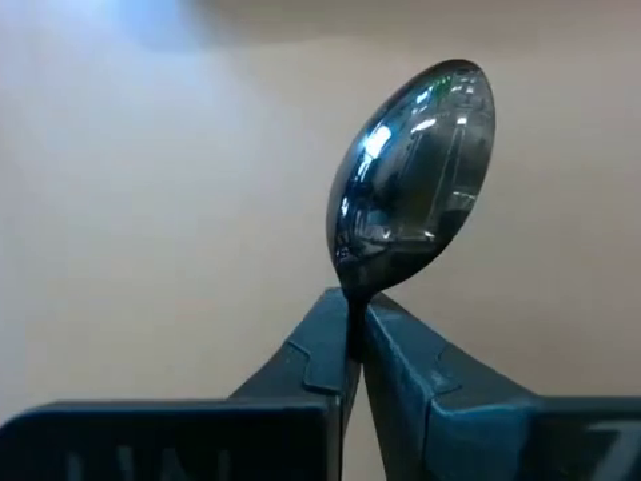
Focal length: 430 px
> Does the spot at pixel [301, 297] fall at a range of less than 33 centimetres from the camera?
Yes.
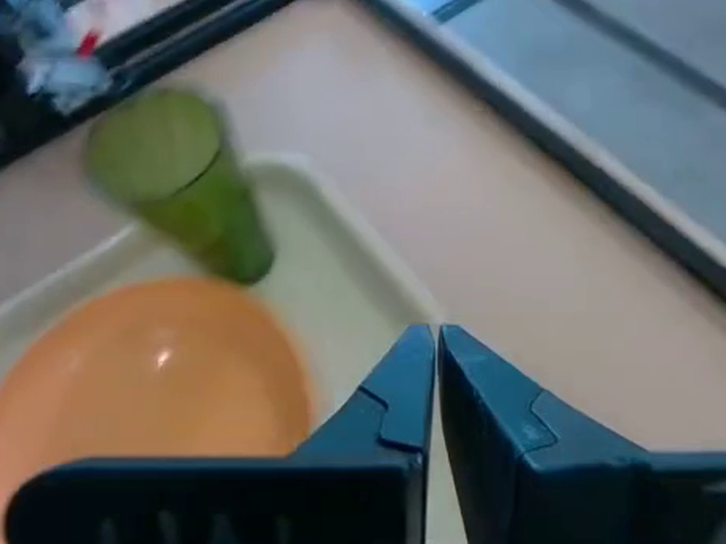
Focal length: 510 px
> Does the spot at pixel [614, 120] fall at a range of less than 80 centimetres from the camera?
No.
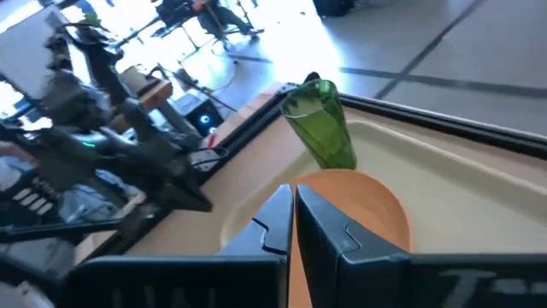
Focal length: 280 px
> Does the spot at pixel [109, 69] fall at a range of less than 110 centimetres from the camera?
Yes.
